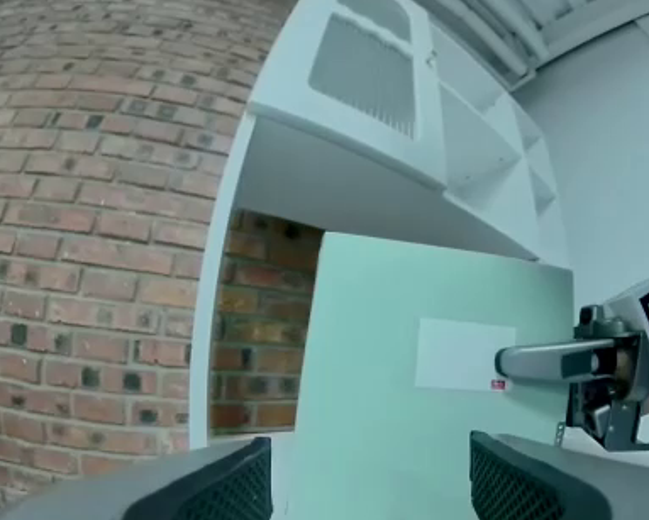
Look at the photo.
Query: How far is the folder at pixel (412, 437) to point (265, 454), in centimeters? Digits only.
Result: 13.0
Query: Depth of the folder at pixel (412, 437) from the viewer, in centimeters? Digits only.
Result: 14.9
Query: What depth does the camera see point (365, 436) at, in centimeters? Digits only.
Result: 15.5
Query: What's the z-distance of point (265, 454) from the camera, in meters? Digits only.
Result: 0.072
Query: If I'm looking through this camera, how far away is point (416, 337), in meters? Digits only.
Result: 0.173
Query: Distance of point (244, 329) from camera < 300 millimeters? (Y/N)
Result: N
